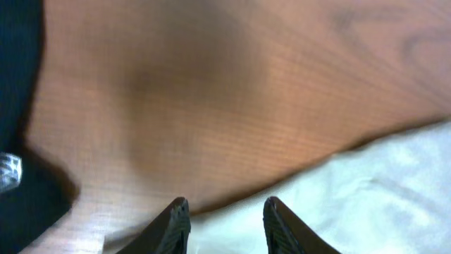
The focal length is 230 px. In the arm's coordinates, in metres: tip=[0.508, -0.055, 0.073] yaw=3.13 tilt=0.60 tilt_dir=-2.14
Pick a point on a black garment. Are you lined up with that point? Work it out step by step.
Black garment: at (35, 204)
Going straight down, the gripper lands at: (190, 177)
Offset right in the picture ≈ -0.090 m
Offset up in the picture ≈ -0.009 m
Picture right, in the arm's axes = (cos(yaw), sin(yaw)) = (cos(3.13), sin(3.13)) = (-1.000, 0.012)
Picture up, in the arm's axes = (-sin(yaw), cos(yaw)) = (-0.012, -1.000)
Move = offset right · picture right + offset up · picture up = -0.090 · (-1.000, 0.012) + (-0.009) · (-0.012, -1.000) = (0.090, 0.008) m
Goal = tip + move = (0.508, -0.055) + (0.090, 0.008) = (0.598, -0.047) m
Length of the move = √(0.090² + 0.008²) = 0.090 m
Lined up (within 0.02 m)? 0.090 ≥ 0.02, so no
